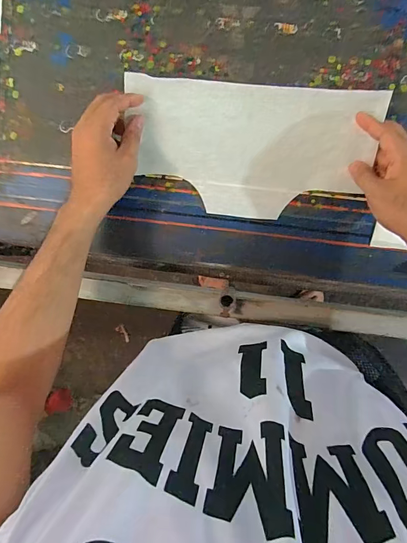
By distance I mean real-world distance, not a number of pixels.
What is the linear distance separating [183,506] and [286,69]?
49.9 centimetres

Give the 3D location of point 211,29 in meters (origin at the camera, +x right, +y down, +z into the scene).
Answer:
(0.010, -0.322, 0.470)

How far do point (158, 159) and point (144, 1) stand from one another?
8.18 inches

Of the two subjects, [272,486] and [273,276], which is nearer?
[272,486]

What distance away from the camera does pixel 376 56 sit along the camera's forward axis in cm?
45.6

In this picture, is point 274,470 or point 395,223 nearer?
point 274,470

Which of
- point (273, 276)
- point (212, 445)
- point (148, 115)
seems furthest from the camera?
point (273, 276)

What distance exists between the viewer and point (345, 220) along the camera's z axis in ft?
1.58

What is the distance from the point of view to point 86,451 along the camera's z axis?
0.822 ft

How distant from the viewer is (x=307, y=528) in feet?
0.64

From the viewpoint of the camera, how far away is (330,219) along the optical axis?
48.6cm

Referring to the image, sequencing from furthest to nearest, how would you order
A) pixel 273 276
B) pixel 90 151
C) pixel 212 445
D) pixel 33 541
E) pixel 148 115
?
pixel 273 276, pixel 148 115, pixel 90 151, pixel 212 445, pixel 33 541

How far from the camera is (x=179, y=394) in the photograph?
315 mm

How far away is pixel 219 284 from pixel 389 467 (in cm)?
31.0

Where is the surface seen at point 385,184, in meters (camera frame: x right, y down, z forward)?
(0.203, -0.097, 0.394)

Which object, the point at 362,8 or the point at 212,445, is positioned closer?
the point at 212,445

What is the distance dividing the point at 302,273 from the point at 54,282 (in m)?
0.33

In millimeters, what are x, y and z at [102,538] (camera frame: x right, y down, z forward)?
(-50, 134, 176)

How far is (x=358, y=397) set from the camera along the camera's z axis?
330mm

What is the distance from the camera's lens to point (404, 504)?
209 mm

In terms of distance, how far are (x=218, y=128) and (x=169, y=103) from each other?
0.07 meters

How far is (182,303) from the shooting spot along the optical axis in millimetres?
508

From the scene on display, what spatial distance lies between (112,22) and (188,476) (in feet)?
1.79
